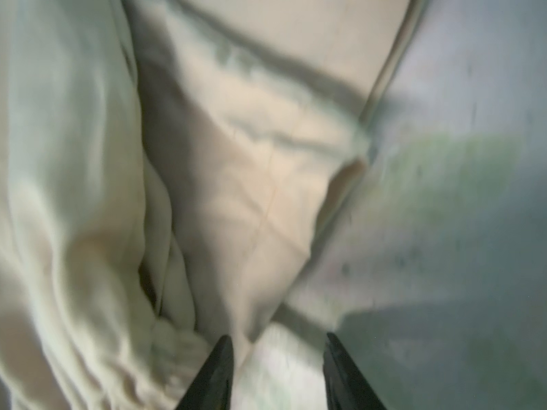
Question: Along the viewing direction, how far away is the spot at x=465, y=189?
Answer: Close to 79 millimetres.

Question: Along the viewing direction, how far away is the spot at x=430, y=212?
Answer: Close to 83 millimetres.

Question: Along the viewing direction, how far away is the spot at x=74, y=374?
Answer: Close to 90 millimetres.

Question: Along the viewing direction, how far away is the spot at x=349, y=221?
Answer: Close to 95 millimetres.

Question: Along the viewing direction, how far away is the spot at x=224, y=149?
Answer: Close to 105 millimetres.

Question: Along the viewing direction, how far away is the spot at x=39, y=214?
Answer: Close to 81 millimetres.

